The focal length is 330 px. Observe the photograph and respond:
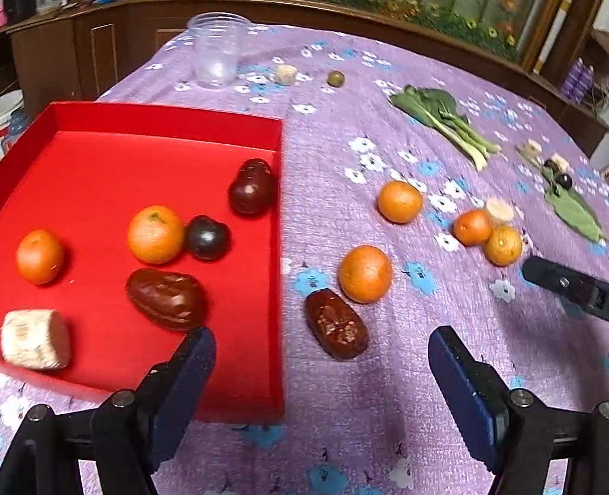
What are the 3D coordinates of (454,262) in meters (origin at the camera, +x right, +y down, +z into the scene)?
(0.119, 0.012, 0.243)

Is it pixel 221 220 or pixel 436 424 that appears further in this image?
pixel 221 220

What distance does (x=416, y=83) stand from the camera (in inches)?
20.01

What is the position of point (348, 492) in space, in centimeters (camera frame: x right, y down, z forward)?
(2.0, 12.2, 13.1)

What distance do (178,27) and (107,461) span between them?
4.771ft

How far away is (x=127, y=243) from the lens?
198mm

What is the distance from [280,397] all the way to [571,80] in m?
1.786

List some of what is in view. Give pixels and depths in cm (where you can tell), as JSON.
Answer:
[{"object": "dark plum", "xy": [207, 237], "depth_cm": 19.3}, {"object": "clear plastic cup", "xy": [218, 50]}, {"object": "pale chunk", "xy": [35, 339]}, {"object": "dark red fruit", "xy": [253, 188], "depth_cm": 21.7}, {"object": "orange", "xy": [366, 273], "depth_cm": 18.9}, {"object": "red tray", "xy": [163, 114], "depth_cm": 25.6}]

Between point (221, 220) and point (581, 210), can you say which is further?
point (581, 210)

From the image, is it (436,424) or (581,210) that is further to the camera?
(581,210)

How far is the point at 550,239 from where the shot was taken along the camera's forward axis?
0.961 ft

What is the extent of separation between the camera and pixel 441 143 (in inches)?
14.42

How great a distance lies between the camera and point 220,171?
26.1 cm

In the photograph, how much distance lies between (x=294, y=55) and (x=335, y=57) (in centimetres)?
8.3

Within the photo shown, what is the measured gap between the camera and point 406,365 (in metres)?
0.182

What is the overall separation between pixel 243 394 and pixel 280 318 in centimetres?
4.7

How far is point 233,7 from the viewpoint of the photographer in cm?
101.2

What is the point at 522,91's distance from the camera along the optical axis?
1.197 m
